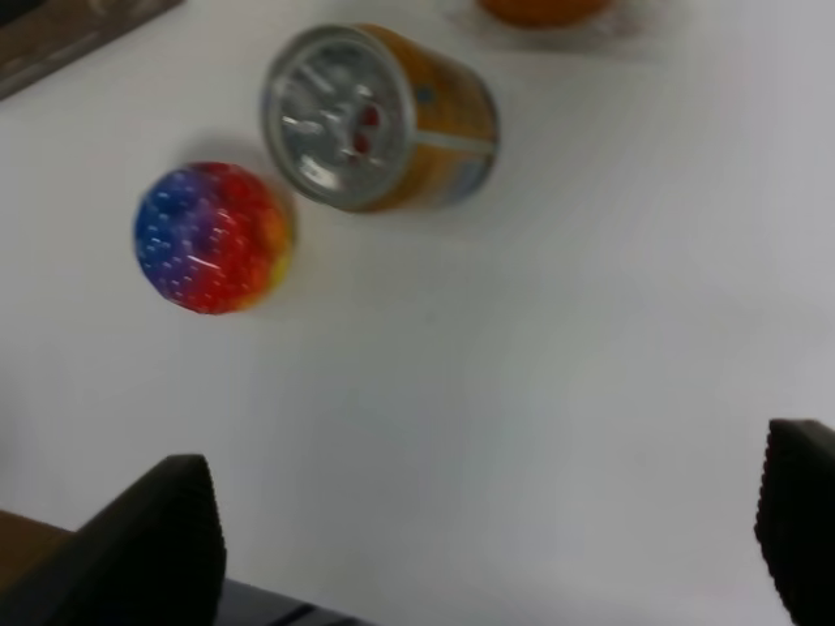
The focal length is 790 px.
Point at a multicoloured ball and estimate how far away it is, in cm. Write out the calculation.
Pixel: (210, 238)
Edge pixels: (156, 182), (266, 291)
Size in the image = sqrt((266 - 156)^2 + (291 - 182)^2) = 155 px
True size: about 6.5 cm
Distance = focal length * true size / size in the image = 790 * 6.5 / 155 = 33.1 cm
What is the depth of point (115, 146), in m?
0.417
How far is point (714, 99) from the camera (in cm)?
31.6
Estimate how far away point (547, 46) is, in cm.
33.6
